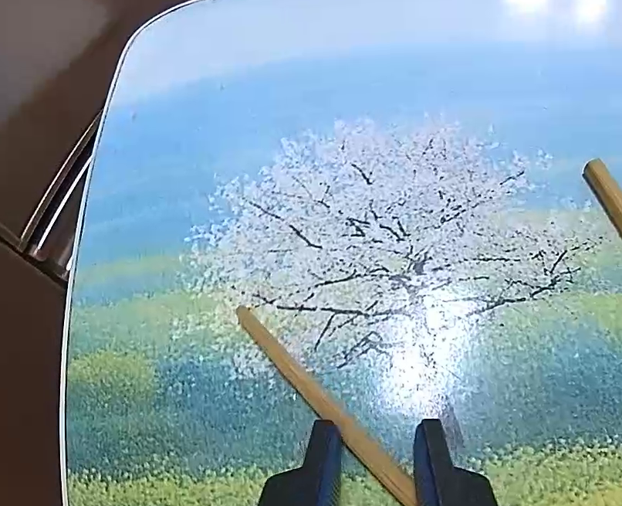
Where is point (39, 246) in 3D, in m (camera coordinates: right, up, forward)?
(-0.150, 0.008, 0.233)

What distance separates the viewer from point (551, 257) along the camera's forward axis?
155mm

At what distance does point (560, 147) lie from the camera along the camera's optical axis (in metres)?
0.177

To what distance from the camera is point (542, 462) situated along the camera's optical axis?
124 mm

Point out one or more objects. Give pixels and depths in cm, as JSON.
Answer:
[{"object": "painted table", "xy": [228, 216], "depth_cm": 18.9}, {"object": "thin wooden chopstick", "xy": [305, 378], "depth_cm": 15.2}]

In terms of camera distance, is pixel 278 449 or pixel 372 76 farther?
pixel 372 76

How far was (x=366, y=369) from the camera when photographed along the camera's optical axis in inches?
5.89

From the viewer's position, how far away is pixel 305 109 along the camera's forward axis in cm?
21.0

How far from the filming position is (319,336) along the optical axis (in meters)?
0.158

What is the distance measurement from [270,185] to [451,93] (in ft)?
0.299

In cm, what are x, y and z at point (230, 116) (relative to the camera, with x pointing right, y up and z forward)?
(-3.9, 6.5, 21.7)

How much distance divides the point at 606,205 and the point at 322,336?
121 mm

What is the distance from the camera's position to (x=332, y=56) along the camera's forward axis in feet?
0.741

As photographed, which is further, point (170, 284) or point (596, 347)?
point (170, 284)

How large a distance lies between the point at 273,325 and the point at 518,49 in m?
0.180

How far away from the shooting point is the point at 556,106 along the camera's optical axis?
0.620 ft

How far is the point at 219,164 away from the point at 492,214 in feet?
0.378

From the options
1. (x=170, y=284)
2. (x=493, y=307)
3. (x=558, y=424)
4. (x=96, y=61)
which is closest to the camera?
(x=558, y=424)
